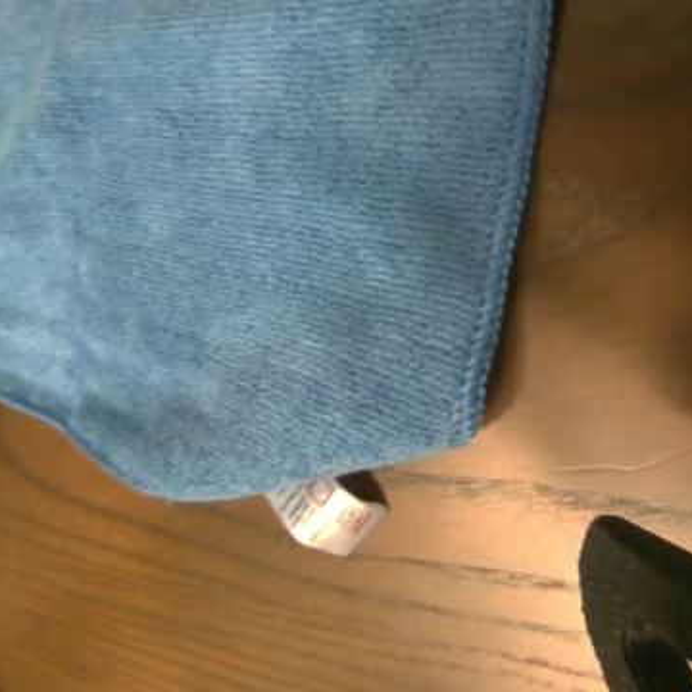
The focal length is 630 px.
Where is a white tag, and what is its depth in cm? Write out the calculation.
Position in the image: (323, 514)
Opposite edges: (286, 527), (387, 505)
Apparent size = sqrt((387 - 286)^2 + (527 - 505)^2) = 103 px
True size ≈ 2.8 cm
Distance from the camera = focal length * true size / apparent size = 630 * 2.8 / 103 = 17.1 cm
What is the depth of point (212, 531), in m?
0.202
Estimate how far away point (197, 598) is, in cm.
21.3
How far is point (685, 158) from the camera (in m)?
0.106
